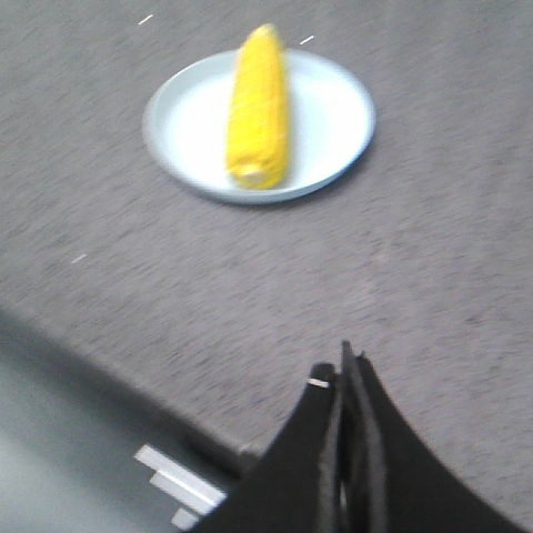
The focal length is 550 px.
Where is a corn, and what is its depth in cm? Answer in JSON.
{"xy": [257, 133], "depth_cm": 40.3}
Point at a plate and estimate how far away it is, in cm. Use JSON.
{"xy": [331, 104], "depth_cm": 49.8}
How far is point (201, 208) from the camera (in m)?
0.42
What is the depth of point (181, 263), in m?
0.38
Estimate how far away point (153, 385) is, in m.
0.33
